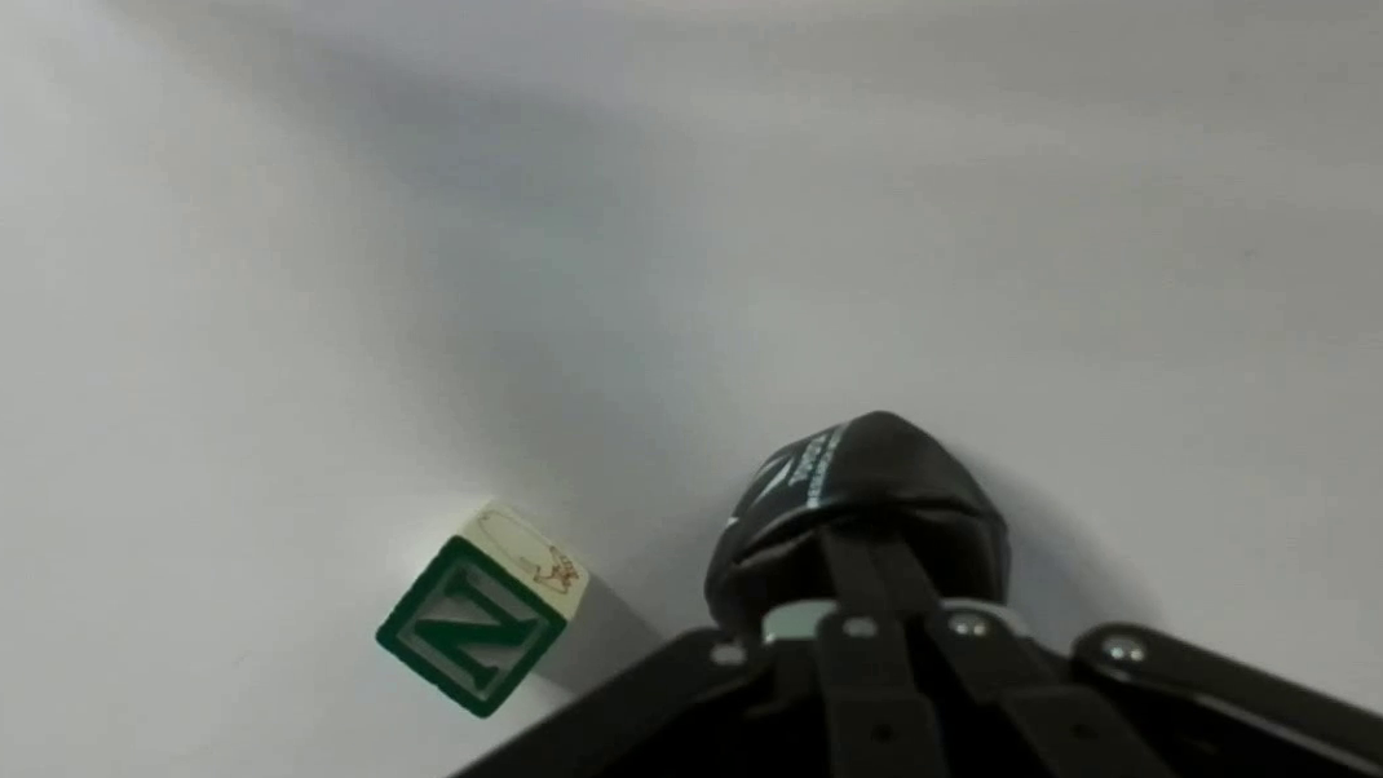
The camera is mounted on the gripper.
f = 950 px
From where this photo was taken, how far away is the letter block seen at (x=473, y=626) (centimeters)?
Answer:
19 centimetres
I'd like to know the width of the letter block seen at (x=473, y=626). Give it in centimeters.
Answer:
3 centimetres
